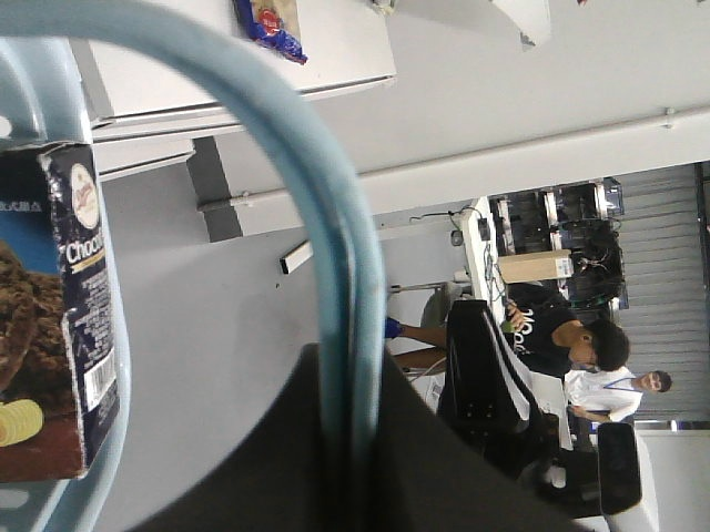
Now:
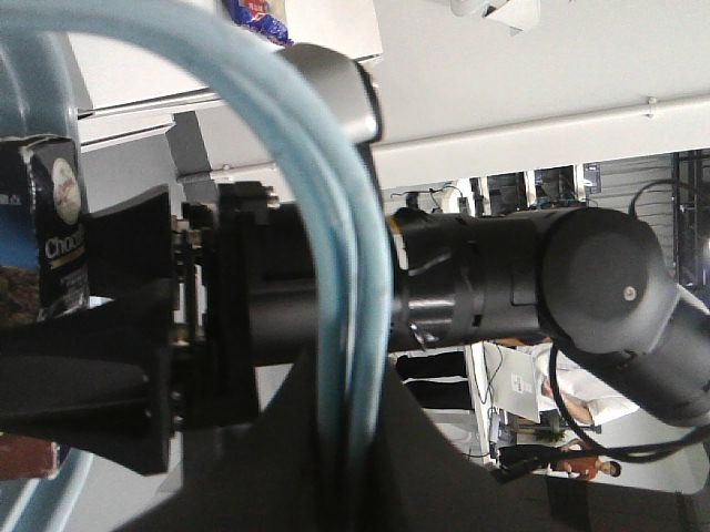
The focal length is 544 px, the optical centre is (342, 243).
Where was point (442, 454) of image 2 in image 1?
on the gripper
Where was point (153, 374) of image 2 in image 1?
moved
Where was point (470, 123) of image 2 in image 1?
[486, 141]
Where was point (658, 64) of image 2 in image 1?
[673, 75]
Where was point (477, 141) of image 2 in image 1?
[493, 158]
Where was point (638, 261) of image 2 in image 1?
moved
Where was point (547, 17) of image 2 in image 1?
[558, 32]
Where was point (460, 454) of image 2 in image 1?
on the gripper
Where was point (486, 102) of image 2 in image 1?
[501, 119]
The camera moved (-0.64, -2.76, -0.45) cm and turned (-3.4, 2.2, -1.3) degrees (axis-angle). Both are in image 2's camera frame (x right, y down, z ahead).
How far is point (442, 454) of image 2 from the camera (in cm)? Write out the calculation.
In image 1: it moves with the camera, so can't triangulate
Estimated depth ≈ 7.2 cm
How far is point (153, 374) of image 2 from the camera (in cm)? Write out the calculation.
In image 1: it moved, so can't triangulate
Estimated depth ≈ 16.5 cm
